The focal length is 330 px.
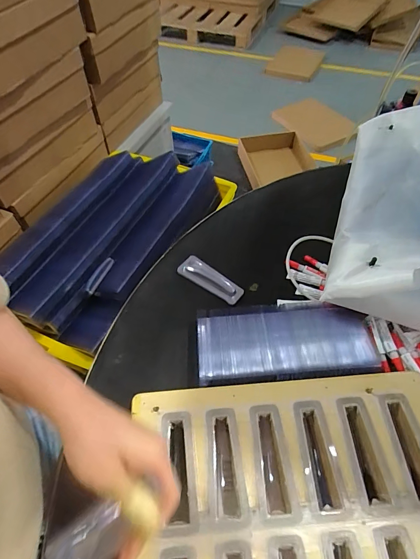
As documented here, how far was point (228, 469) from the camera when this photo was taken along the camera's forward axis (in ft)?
1.234

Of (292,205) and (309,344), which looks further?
(292,205)

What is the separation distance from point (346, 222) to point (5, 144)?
0.687 m

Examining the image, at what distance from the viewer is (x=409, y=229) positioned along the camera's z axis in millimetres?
461

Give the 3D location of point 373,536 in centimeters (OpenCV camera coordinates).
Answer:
(15.4, 24.2, 31.4)

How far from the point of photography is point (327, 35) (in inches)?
90.31

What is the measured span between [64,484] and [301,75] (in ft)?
8.753

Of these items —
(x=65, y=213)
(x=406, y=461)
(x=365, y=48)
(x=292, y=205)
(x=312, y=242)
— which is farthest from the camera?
(x=365, y=48)

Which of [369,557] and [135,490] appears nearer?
[135,490]

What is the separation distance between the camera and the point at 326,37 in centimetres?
230.5

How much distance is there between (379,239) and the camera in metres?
0.457

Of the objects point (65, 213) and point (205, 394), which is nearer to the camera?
point (205, 394)

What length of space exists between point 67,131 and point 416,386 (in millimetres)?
884

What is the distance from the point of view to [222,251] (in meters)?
0.613

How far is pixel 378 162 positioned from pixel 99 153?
2.437 feet

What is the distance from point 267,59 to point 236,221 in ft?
6.963

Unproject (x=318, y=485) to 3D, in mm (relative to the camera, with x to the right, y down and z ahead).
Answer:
(111, 210, 341)

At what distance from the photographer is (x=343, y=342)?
441 mm

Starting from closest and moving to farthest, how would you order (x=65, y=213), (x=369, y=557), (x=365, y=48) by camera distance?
(x=369, y=557) → (x=65, y=213) → (x=365, y=48)

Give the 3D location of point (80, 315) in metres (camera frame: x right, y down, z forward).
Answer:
(-0.247, 0.069, 0.639)

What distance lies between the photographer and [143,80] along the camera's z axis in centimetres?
100.1

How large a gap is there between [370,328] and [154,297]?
0.312m

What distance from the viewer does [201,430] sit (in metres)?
0.366
